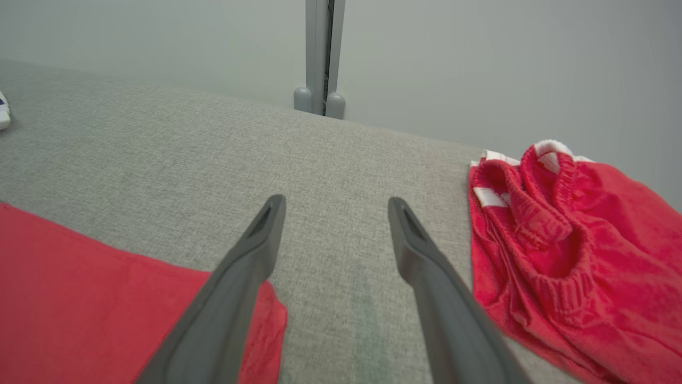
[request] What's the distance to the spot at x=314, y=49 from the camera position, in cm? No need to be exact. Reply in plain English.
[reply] 49 centimeters.
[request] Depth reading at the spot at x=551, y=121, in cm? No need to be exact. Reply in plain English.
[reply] The depth is 48 centimeters.
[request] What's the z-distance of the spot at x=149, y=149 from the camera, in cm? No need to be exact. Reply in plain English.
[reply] Roughly 19 centimeters from the viewpoint.
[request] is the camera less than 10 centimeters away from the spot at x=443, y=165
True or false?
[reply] false
